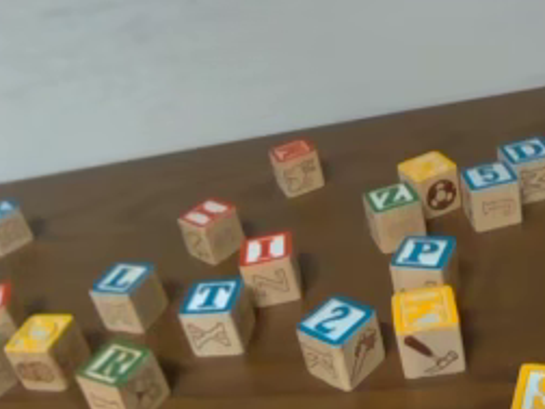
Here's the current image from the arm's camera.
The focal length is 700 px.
the red-faced cube near (271, 271) - width = 0.031 m
depth of the red-faced cube near (271, 271) = 0.404 m
